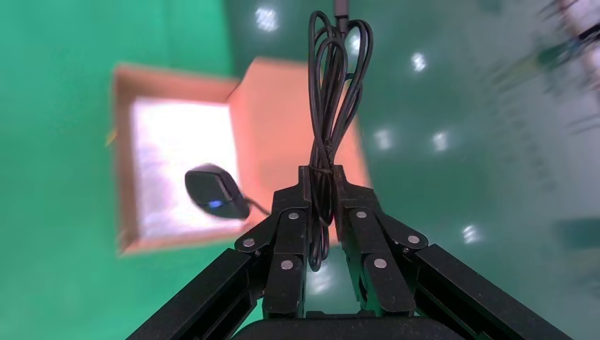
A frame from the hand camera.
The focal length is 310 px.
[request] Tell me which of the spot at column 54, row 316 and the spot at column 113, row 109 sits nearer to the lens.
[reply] spot at column 54, row 316
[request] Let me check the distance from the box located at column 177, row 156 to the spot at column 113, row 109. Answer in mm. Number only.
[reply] 96
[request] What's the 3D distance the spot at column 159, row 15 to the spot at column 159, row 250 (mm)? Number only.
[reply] 341
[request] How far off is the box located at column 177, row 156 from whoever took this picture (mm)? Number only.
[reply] 422
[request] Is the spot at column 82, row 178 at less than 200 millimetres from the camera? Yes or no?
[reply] No.
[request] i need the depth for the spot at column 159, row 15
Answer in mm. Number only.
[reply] 456
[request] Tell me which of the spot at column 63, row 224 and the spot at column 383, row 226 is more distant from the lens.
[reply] spot at column 63, row 224
